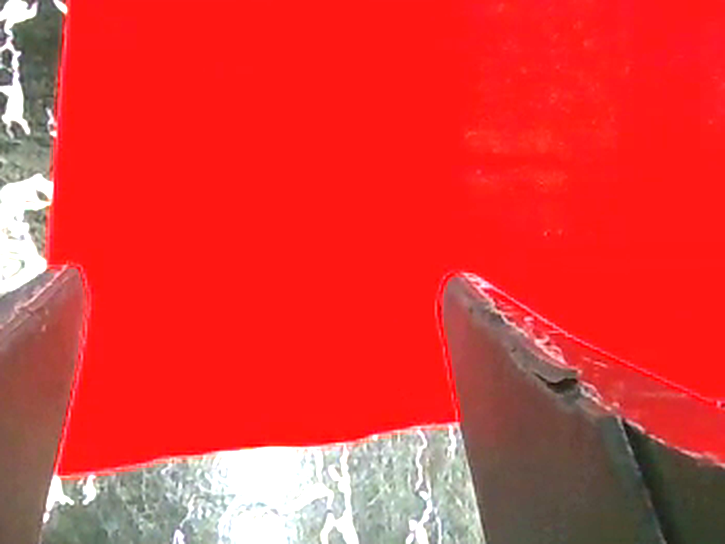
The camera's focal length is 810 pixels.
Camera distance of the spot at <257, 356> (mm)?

The range from the camera to the spot at <257, 356> is 356 mm.

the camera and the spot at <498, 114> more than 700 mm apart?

No

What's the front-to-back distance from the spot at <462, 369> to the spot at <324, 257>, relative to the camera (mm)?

Behind the spot at <462, 369>, at a greater camera distance, sits the spot at <324, 257>, by 221 mm.

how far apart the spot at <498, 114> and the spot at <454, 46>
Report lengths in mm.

The spot at <498, 114> and the spot at <454, 46> sit about 38 mm from each other.

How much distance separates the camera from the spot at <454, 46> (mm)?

Measured from the camera, the spot at <454, 46> is 379 mm away.

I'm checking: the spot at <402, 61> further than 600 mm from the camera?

No

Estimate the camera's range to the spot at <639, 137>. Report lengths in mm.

Relative to the camera, the spot at <639, 137> sits at a depth of 409 mm.

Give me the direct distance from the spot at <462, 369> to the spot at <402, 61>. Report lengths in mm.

A string stretched from the spot at <462, 369> to the spot at <402, 61> would measure 256 mm.

